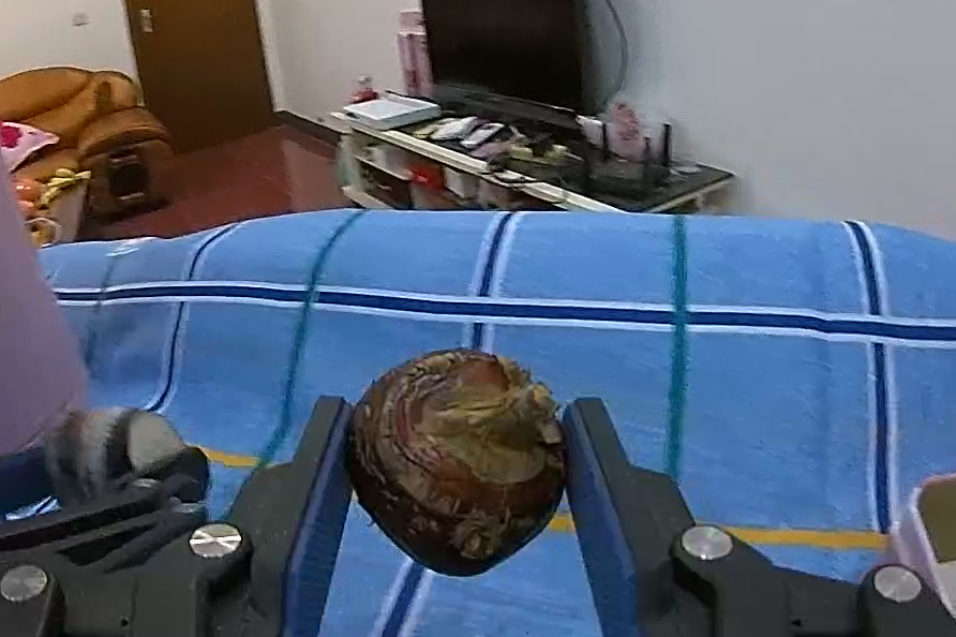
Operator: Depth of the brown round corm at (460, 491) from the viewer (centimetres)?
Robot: 10.1 cm
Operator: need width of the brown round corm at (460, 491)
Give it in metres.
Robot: 0.039 m
